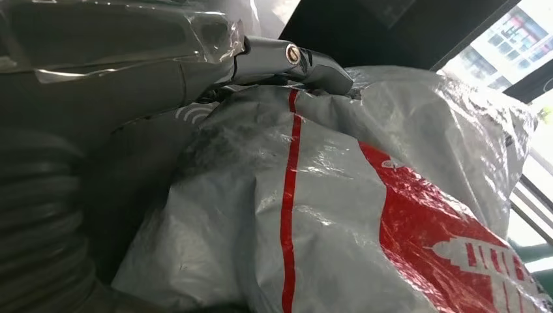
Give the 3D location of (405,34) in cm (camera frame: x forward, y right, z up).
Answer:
(25.4, 11.7, 11.2)

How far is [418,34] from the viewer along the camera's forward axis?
247 mm

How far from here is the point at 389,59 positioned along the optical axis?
0.885 ft

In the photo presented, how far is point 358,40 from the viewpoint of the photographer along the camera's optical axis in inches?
11.02

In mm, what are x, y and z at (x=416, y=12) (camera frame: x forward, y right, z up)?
(241, 121, 126)

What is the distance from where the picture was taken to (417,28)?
24.6 centimetres

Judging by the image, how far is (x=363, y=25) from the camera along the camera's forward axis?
0.892 feet

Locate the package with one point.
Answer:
(364, 215)

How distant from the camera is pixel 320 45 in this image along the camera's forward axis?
30.6 centimetres

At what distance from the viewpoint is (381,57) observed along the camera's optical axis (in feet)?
0.897

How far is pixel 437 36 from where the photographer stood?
0.240 m
